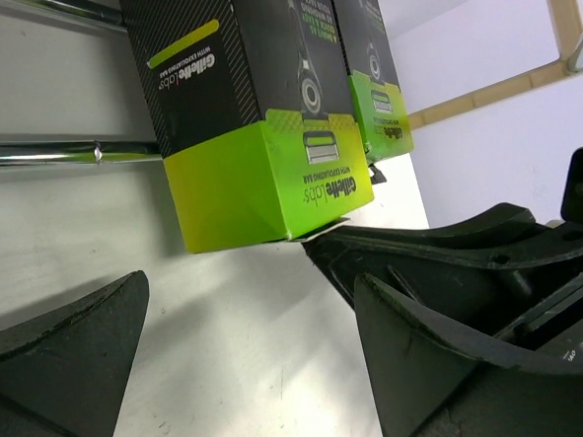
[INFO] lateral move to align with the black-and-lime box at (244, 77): left: 0.3 cm
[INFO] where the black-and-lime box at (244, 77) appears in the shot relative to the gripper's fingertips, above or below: above
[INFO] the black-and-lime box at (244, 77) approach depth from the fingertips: 5.1 cm
